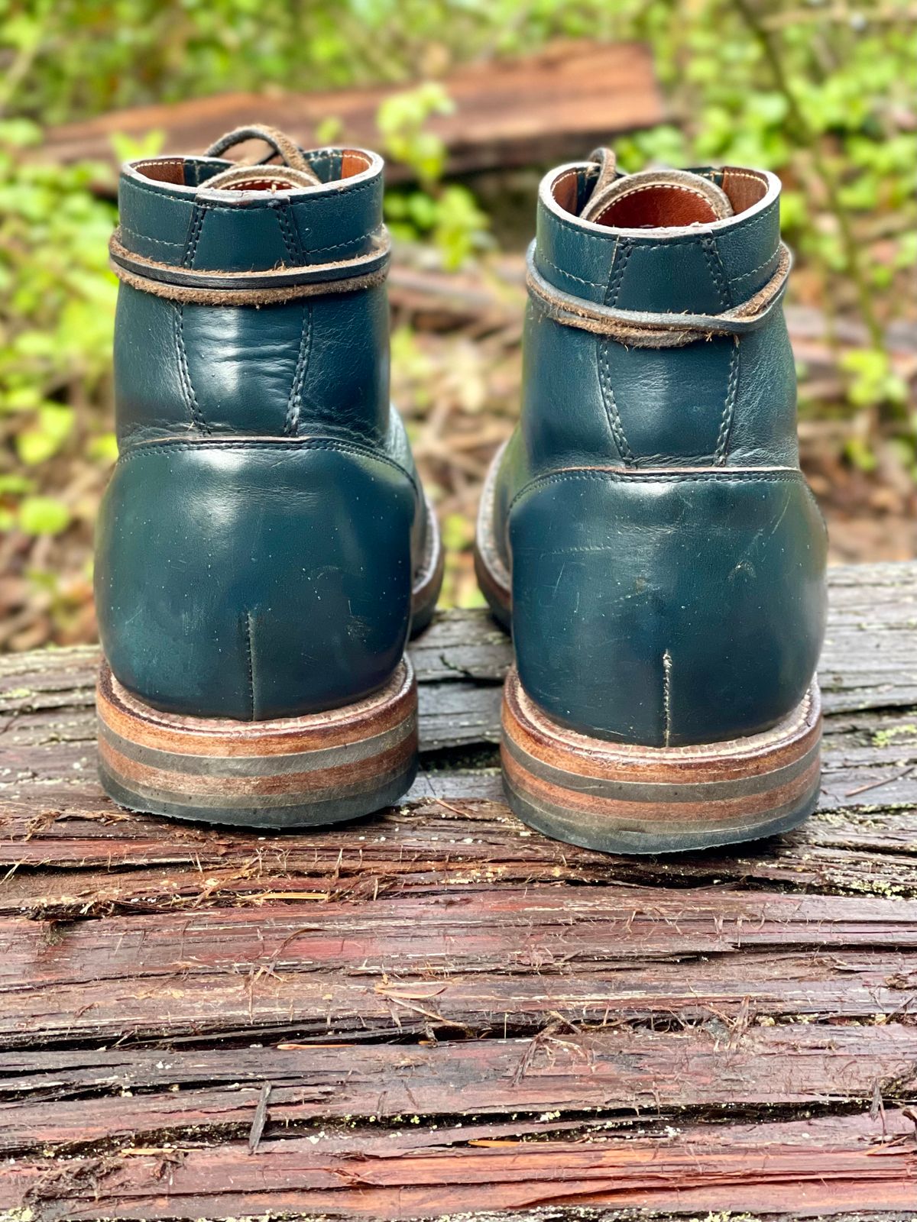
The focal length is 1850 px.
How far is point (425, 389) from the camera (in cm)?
103.3
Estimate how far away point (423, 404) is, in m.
1.018
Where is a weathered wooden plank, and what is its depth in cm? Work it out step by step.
Position in the image: (468, 134)
Edge pixels: (46, 140), (658, 95)
Size in pixels = √((658 − 46)² + (140 − 95)²) = 614 px
Actual size ≈ 39.6 cm
Depth = focal length × actual size ÷ size in pixels = 1850 × 39.6 ÷ 614 = 119.3 cm
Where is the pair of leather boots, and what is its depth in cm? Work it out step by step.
Position in the image: (565, 513)
Edge pixels: (120, 431), (824, 602)
Size in pixels = √((824 − 120)² + (602 − 431)²) = 724 px
Actual size ≈ 17.9 cm
Depth = focal length × actual size ÷ size in pixels = 1850 × 17.9 ÷ 724 = 45.7 cm
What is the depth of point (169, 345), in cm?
45.2
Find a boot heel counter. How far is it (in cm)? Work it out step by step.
Position in the image: (254, 576)
Edge pixels: (95, 588), (409, 564)
Size in pixels = √((409 − 95)² + (588 − 564)²) = 315 px
Actual size ≈ 7.8 cm
Depth = focal length × actual size ÷ size in pixels = 1850 × 7.8 ÷ 315 = 45.8 cm
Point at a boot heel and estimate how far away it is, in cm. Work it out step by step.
Position in the image: (258, 761)
Edge pixels: (99, 761), (415, 758)
Size in pixels = √((415 − 99)² + (761 − 758)²) = 316 px
Actual size ≈ 8.0 cm
Depth = focal length × actual size ÷ size in pixels = 1850 × 8.0 ÷ 316 = 46.8 cm
